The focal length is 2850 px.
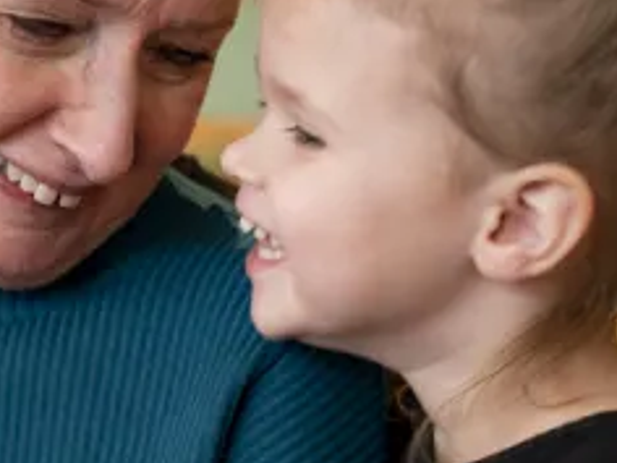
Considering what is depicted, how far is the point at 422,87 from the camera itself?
124cm

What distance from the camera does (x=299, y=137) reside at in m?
1.27

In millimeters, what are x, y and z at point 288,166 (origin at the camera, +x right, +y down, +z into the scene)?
(-9, -28, 1254)

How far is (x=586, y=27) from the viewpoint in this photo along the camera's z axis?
120 cm

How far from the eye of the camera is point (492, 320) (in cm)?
127

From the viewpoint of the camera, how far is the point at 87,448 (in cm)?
123

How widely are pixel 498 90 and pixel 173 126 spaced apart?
138mm

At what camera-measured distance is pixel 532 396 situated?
1.27 metres

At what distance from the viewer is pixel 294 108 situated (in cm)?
127

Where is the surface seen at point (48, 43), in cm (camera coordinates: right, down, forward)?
(-11, -8, 123)

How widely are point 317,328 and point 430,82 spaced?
4.7 inches

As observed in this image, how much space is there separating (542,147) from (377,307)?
10cm

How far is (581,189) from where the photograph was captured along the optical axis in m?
1.23

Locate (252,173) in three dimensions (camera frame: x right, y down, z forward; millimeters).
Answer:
(-24, -25, 1261)

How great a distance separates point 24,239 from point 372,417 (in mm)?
168

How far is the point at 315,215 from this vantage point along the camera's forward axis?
48.0 inches
